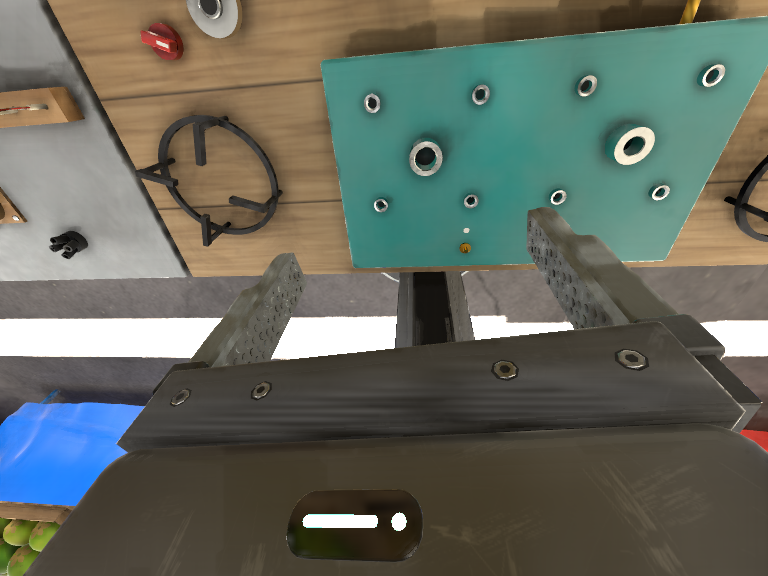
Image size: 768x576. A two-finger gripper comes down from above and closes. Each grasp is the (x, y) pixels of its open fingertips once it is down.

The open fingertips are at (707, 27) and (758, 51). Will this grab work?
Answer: No

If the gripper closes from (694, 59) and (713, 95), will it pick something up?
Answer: Yes

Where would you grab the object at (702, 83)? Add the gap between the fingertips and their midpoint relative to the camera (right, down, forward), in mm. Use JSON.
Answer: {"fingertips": [[676, 102], [742, 45]], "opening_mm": 59, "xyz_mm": [326, -214, 311]}

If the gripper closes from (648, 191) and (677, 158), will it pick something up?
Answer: No

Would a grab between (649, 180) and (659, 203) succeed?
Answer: Yes

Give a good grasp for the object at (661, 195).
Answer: [[642, 205], [671, 175]]

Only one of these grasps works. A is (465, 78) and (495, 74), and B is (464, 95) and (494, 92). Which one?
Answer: B

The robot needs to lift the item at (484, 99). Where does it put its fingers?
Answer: [[469, 113], [489, 73]]

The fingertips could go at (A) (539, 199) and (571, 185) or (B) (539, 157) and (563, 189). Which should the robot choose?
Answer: A

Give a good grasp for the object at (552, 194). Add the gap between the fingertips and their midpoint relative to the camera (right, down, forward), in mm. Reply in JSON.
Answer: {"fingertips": [[543, 206], [570, 182]], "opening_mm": 39, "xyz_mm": [218, -118, 392]}

